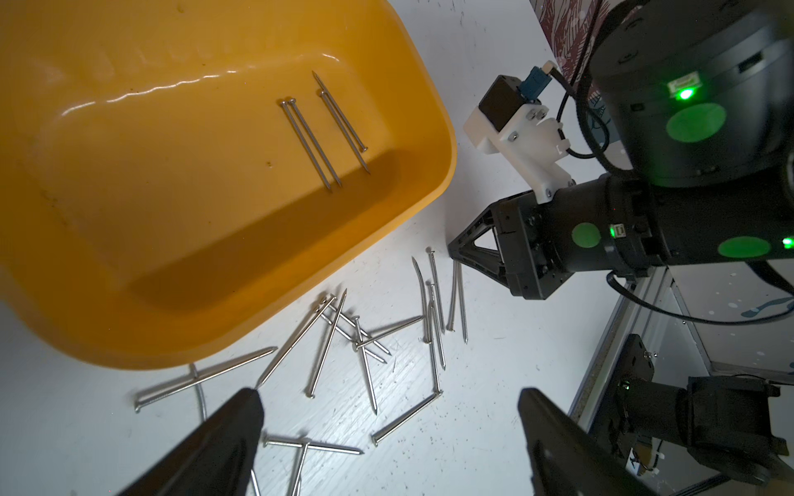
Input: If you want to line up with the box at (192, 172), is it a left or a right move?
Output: Left, that's it.
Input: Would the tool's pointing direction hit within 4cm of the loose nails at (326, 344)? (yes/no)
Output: no
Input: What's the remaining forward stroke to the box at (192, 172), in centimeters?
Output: 12.0cm forward.
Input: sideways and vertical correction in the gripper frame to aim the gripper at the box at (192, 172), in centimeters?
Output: It's 13.1cm left and 4.4cm up.
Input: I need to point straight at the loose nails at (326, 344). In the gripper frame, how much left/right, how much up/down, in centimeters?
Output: It's 4.8cm left and 6.7cm down.
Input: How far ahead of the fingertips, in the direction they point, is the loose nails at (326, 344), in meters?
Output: 0.089m ahead.
